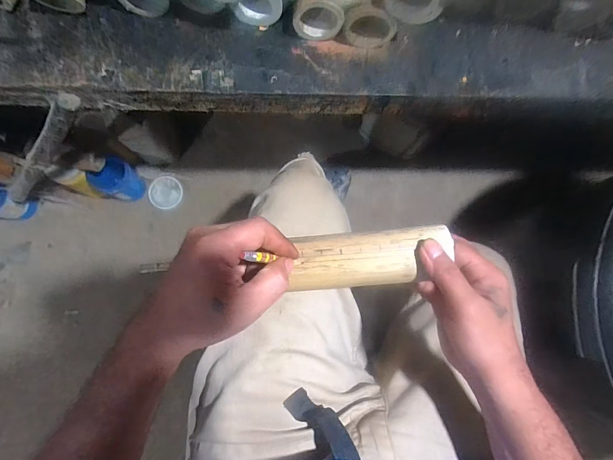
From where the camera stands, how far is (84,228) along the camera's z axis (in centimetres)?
87.8

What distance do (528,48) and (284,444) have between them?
0.519 metres

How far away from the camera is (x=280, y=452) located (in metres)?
0.310

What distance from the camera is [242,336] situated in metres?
0.333

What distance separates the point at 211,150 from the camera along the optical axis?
0.894 m

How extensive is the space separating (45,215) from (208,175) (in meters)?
0.436

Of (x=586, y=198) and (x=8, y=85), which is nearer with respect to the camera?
(x=8, y=85)

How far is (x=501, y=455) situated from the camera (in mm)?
273

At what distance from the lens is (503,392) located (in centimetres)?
25.3

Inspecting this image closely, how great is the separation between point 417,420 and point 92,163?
2.573ft

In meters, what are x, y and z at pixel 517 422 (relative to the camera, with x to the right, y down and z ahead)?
(0.164, 0.149, 0.250)

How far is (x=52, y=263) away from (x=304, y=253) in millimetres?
843

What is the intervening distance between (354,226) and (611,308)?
0.562 metres

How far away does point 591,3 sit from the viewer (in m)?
0.386

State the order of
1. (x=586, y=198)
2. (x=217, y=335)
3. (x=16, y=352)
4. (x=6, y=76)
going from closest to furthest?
(x=217, y=335) → (x=6, y=76) → (x=586, y=198) → (x=16, y=352)

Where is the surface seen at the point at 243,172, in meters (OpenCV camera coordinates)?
(-0.173, -0.158, 0.923)

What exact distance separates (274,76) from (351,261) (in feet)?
0.765

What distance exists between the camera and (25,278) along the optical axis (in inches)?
32.59

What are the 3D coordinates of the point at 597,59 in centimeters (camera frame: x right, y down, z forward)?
(34.6, -20.2, 40.5)

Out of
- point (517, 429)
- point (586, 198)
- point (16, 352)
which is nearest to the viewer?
point (517, 429)

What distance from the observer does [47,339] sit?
0.841 metres

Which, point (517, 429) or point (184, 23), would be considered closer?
point (517, 429)

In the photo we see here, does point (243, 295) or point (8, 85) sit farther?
point (8, 85)
